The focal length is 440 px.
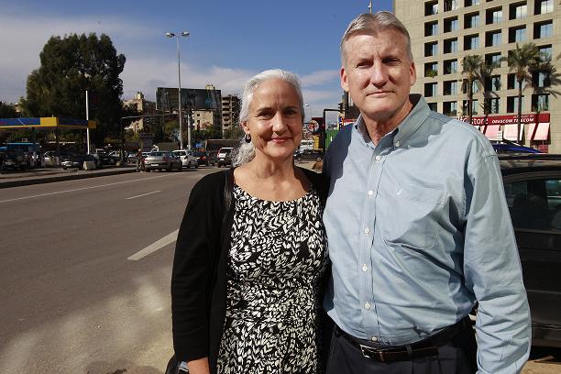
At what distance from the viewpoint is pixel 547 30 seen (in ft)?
170

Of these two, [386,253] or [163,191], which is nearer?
[386,253]

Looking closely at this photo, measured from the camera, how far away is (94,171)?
1228 inches

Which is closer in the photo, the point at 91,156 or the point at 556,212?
the point at 556,212

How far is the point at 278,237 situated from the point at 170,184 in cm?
1827

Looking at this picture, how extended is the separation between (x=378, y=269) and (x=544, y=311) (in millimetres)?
2182

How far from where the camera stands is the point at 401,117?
5.88 ft

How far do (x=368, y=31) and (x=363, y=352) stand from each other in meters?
1.25

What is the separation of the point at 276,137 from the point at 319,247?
51 centimetres

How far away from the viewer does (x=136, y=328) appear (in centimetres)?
414

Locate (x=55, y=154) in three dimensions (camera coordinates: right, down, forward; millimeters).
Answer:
(-21226, -3069, 41719)

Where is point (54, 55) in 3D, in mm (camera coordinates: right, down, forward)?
(-28609, -16654, 56000)

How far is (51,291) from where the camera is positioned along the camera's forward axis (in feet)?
17.3

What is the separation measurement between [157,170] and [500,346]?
33.5 meters

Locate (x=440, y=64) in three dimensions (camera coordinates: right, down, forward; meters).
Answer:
(21.27, -16.27, 58.81)

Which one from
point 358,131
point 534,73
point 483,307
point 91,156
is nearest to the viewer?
point 483,307

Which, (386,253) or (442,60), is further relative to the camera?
(442,60)

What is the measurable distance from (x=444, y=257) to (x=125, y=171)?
106ft

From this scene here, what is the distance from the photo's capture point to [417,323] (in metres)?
1.61

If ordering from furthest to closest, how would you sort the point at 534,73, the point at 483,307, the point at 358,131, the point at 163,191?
1. the point at 534,73
2. the point at 163,191
3. the point at 358,131
4. the point at 483,307

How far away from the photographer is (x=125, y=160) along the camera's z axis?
48312mm

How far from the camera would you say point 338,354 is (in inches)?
71.6

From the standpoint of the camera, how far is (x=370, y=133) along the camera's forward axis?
185 cm
